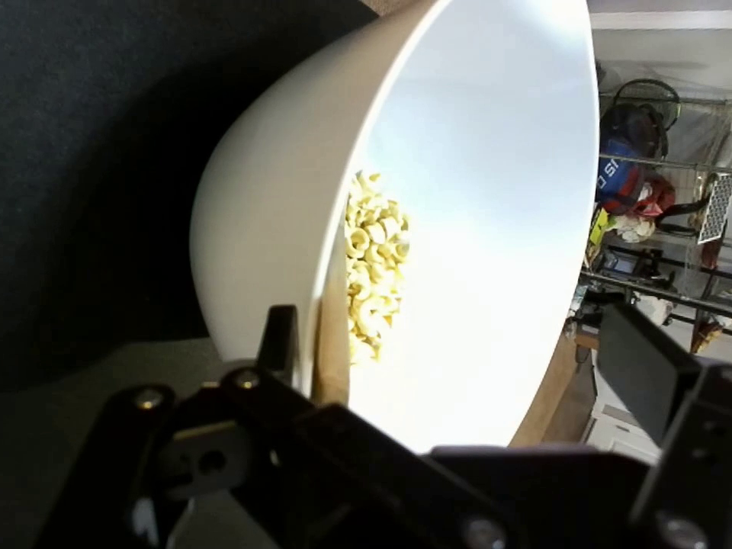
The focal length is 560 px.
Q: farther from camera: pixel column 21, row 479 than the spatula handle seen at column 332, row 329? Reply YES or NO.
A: YES
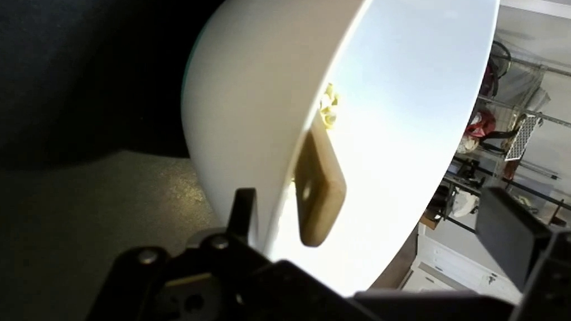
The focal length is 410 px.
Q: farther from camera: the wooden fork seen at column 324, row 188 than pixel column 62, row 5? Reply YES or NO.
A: NO
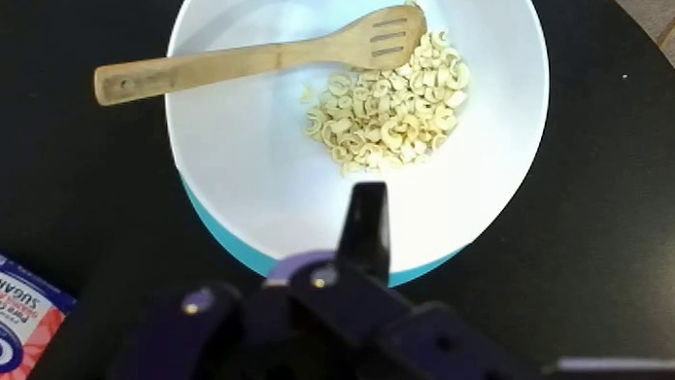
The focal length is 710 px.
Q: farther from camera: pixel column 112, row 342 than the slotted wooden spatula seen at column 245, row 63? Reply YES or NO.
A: YES
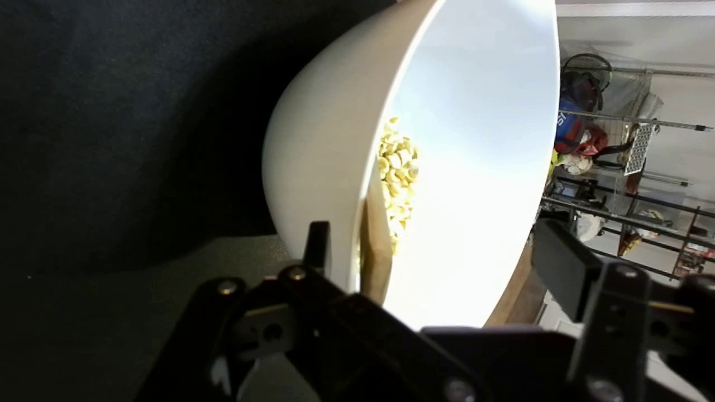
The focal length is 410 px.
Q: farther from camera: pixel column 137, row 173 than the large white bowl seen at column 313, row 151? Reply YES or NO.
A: YES
